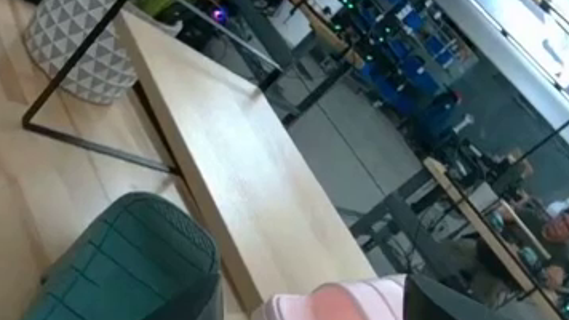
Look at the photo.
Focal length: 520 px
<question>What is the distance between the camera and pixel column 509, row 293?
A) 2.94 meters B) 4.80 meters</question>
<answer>A)</answer>
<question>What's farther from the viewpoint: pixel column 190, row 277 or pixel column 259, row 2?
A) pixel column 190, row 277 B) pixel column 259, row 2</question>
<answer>B)</answer>
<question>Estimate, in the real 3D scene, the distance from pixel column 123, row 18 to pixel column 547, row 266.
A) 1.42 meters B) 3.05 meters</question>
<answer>B)</answer>
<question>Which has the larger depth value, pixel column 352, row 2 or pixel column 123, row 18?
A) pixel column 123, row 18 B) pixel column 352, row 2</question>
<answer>B)</answer>
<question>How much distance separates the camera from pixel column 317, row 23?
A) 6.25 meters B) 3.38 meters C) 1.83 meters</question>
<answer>B)</answer>
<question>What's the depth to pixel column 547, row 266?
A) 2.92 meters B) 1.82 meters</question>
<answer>A)</answer>
